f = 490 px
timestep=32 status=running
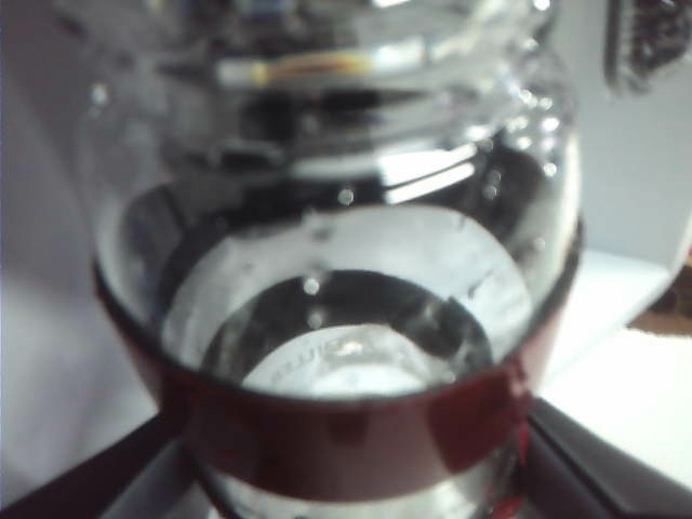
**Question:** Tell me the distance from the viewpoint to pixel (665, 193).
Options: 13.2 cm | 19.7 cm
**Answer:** 19.7 cm

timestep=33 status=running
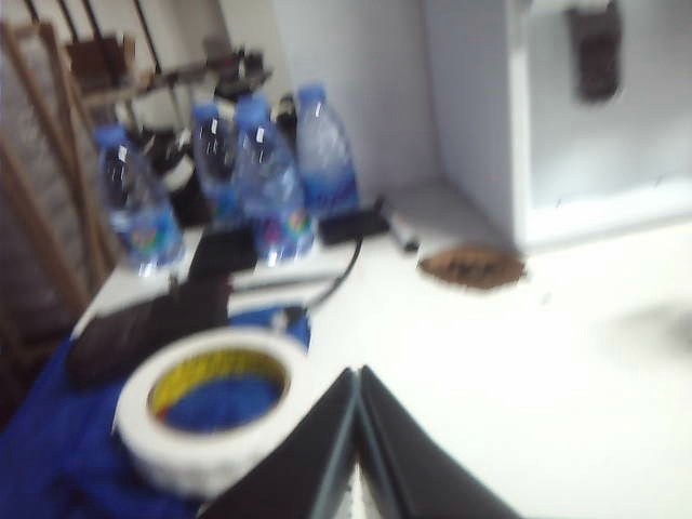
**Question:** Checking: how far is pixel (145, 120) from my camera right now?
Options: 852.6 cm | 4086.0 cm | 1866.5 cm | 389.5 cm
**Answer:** 389.5 cm

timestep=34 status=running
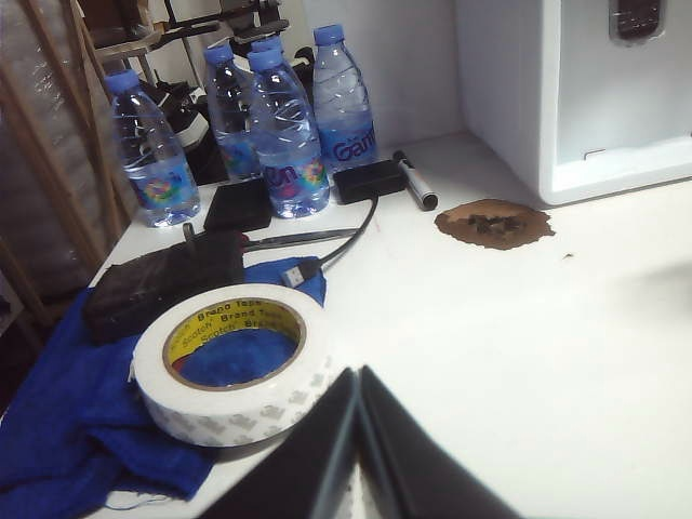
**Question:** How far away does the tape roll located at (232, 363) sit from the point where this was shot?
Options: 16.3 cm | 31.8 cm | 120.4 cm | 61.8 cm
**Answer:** 31.8 cm

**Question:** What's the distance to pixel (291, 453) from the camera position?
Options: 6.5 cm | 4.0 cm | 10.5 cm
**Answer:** 6.5 cm

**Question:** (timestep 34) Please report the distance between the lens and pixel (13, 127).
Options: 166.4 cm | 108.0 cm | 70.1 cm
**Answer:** 166.4 cm

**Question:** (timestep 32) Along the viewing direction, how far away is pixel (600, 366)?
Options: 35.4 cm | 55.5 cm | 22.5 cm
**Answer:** 22.5 cm

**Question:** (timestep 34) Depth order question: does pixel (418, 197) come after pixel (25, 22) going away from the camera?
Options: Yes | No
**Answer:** No

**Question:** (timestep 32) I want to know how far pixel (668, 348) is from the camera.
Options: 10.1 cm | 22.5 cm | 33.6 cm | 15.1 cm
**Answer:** 22.5 cm

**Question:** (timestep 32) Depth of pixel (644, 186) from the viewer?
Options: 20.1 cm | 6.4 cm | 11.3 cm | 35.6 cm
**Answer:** 20.1 cm

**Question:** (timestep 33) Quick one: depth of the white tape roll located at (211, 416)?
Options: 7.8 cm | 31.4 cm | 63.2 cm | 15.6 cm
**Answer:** 31.4 cm

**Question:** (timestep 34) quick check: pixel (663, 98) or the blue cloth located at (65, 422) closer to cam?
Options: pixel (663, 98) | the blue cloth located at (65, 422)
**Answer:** the blue cloth located at (65, 422)

